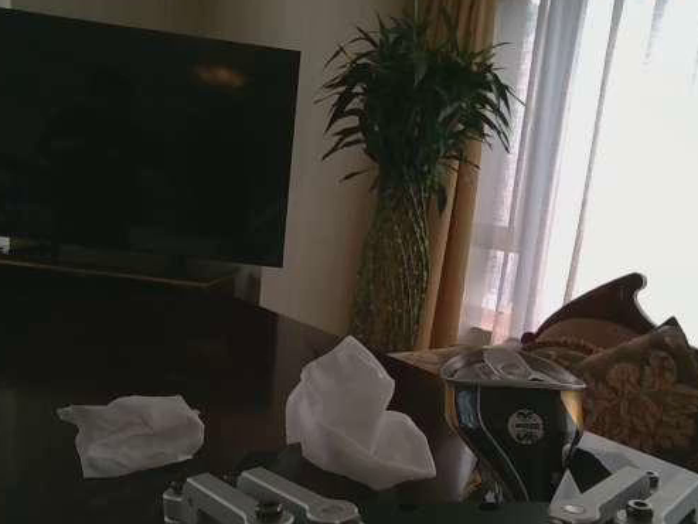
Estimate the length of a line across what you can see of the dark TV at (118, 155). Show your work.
Physical size: about 90.5 cm
Endpoints: (107, 249), (134, 28)
Size in pixels = sqrt((134 - 107)^2 + (249 - 28)^2) = 223 px
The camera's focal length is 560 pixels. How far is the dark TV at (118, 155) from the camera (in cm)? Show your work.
Distance from the camera = focal length * physical size / size in pixels = 560 * 90.5 / 223 = 227.3 cm
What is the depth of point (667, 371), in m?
1.277
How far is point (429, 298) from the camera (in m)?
2.741
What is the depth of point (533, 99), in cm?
256.9
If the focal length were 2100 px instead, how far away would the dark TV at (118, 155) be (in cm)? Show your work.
Distance from the camera = focal length * physical size / size in pixels = 2100 * 90.5 / 223 = 852.2 cm
